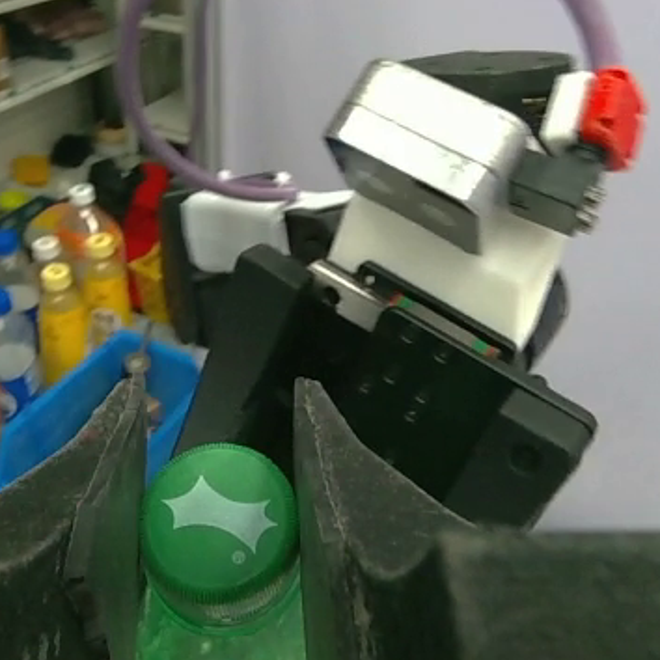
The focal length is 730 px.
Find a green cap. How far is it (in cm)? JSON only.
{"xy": [220, 508], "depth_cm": 12.4}
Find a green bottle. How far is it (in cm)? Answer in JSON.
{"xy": [220, 651], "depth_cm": 14.6}
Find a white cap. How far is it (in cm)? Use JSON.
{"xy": [82, 191], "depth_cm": 102.8}
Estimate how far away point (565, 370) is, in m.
0.714
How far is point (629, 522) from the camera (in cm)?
76.3
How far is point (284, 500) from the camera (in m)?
0.126
